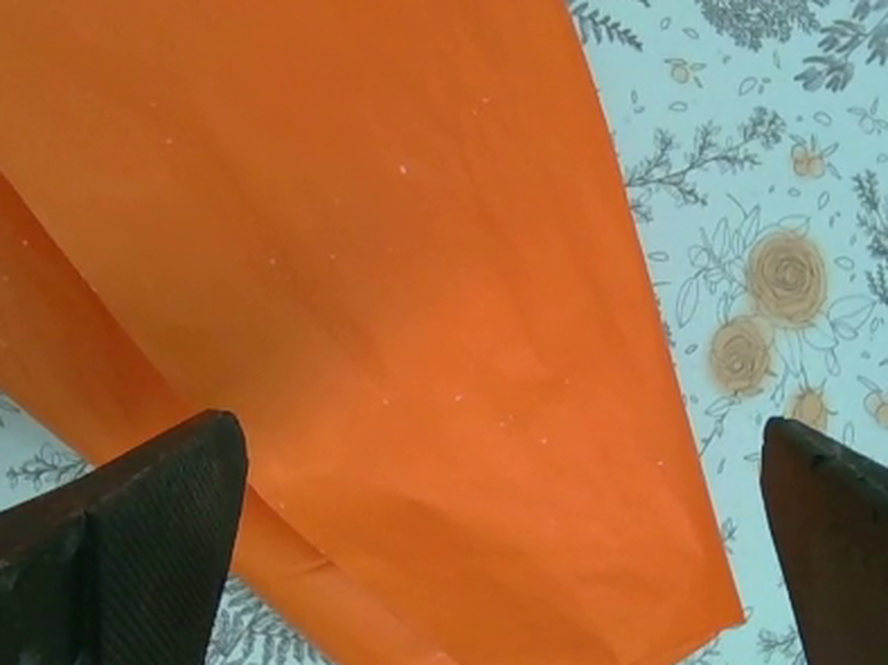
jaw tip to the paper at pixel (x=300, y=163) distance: 0.130 m
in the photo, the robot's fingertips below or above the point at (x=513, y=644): above
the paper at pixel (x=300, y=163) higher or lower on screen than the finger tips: higher
